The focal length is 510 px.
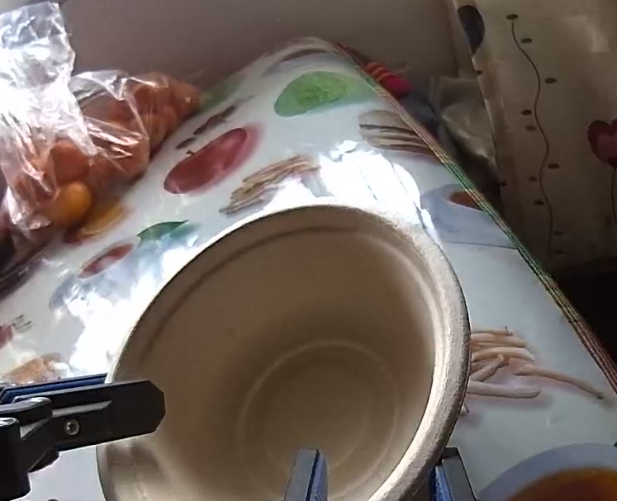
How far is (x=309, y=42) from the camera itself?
0.562m

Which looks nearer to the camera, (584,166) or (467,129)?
(584,166)

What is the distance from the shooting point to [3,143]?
0.444 m

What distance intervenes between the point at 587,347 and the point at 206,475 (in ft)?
0.491

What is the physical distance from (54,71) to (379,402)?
487 mm

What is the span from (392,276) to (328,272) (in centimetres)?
2.9

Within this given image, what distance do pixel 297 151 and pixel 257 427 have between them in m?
0.214

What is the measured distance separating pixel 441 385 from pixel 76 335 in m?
0.266

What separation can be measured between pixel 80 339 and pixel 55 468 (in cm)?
9.4

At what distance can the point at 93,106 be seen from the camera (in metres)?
0.456

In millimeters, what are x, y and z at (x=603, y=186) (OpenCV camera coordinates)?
(244, -62, 375)

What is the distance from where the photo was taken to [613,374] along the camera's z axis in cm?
15.7

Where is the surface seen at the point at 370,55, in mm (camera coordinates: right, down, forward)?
(76, -263, 645)

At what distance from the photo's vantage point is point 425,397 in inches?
5.96

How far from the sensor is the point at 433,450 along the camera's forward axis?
10.6cm

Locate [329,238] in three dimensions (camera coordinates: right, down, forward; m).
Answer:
(0.007, -0.004, 0.184)

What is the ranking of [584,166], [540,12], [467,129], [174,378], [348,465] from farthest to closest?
1. [467,129]
2. [584,166]
3. [540,12]
4. [174,378]
5. [348,465]

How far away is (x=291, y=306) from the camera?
19.5 centimetres

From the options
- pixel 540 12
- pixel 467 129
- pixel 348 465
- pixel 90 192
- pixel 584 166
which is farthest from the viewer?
pixel 467 129

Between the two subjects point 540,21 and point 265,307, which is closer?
point 265,307

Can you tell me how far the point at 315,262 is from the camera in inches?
7.42

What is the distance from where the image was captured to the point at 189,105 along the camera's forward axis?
53.5 centimetres

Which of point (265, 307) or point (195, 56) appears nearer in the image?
point (265, 307)
